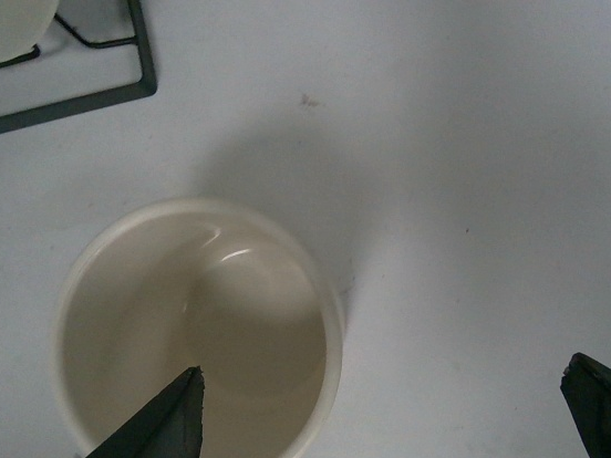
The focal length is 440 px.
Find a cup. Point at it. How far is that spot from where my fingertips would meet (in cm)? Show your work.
Where the fingertips would meet: at (364, 369), depth ~ 10.0 cm
Cup: at (189, 282), depth ~ 21.9 cm
Forward = object depth - fingertip depth = 21.9 - 10.0 = 11.9 cm
Right of the fingertips ~ -7.7 cm
Down from the fingertips ~ -1.7 cm
Distance = sqrt(forward**2 + right**2 + down**2) = sqrt(11.9**2 + (-7.7)**2 + (-1.7)**2) = 14.3 cm
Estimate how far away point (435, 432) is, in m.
0.211
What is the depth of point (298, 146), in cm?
22.1
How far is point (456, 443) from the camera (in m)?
0.210
